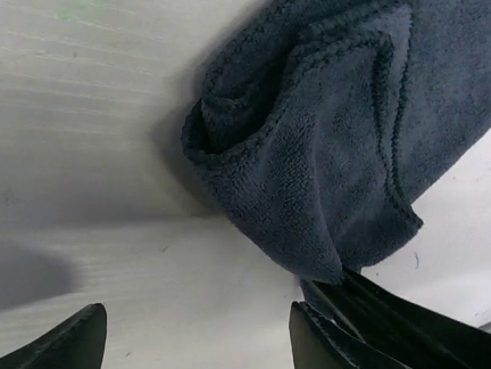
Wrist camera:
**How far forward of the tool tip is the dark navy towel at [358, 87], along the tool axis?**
6 centimeters

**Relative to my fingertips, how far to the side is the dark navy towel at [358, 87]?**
6 centimeters to the right

